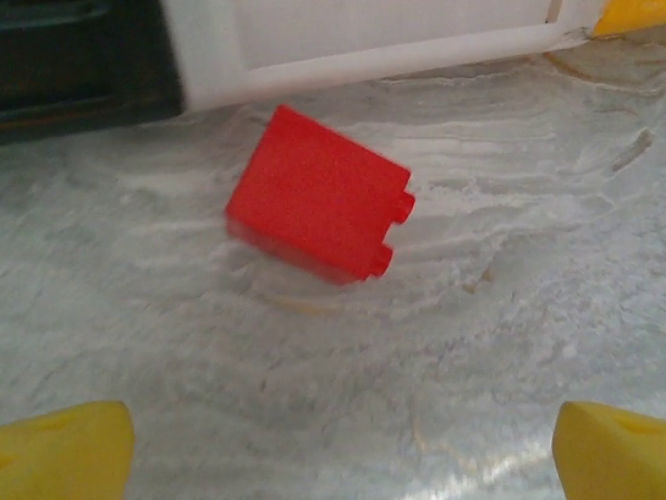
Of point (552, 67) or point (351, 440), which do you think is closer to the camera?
point (351, 440)

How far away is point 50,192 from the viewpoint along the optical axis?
0.448 ft

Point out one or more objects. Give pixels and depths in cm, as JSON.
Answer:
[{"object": "white bin", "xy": [391, 10], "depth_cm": 11.8}]

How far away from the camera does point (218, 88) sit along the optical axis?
115 millimetres

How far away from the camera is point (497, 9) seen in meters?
0.127

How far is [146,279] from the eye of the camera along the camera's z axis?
0.138 m

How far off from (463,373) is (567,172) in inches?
3.18

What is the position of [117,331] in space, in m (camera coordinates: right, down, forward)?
(-0.061, 0.023, 0.135)

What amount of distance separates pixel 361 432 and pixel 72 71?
12.1 cm

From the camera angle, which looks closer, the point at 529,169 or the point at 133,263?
the point at 133,263

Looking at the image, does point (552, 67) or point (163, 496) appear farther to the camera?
point (552, 67)

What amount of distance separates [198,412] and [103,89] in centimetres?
8.8

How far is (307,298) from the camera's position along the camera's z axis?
14.6 cm

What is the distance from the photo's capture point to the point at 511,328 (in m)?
0.158

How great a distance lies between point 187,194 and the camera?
14.4cm

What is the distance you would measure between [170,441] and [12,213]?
78 mm

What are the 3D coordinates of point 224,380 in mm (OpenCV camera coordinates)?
(-31, 38, 139)

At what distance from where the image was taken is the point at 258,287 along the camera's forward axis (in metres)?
0.144
